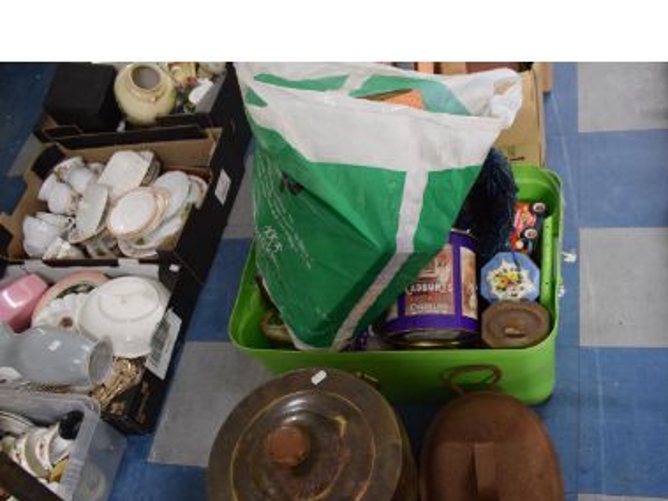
If you measured straight from the metal tin with lid @ x=314, y=475 to the white ceramic bowl @ x=126, y=314 with a ruler, what would you get?
1: 0.2 m 2: 0.1 m 3: 0.4 m 4: 0.7 m
4: 0.7 m
Checking: how far is the metal tin with lid @ x=314, y=475 from my camera right now?
1: 0.8 m 2: 1.4 m
2: 1.4 m
How far away does the green and white plastic bag sit from the point where this was shot?
1: 1.4 m 2: 3.0 m
1: 1.4 m
